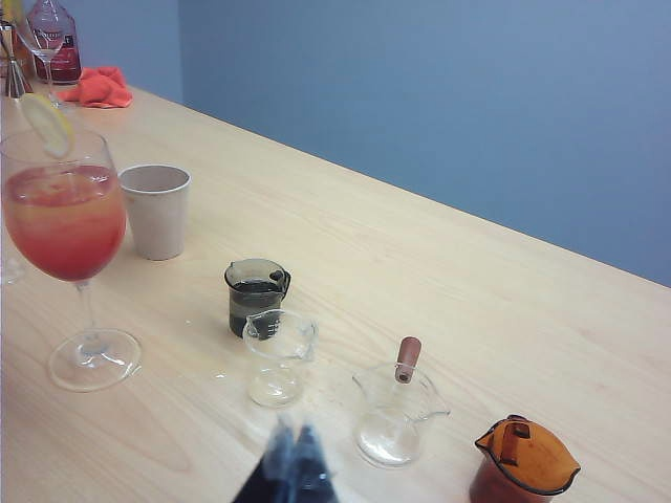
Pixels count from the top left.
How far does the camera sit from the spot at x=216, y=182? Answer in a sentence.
The depth of the spot at x=216, y=182 is 75.4 centimeters.
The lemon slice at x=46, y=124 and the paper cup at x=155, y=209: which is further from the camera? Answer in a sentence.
When the lemon slice at x=46, y=124 and the paper cup at x=155, y=209 are compared by camera distance, the farther is the paper cup.
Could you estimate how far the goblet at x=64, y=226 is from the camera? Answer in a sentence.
The goblet at x=64, y=226 has a depth from the camera of 31.8 centimeters.
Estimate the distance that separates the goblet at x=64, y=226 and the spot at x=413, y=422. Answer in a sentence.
The 3D distance between the goblet at x=64, y=226 and the spot at x=413, y=422 comes to 31.0 centimeters.
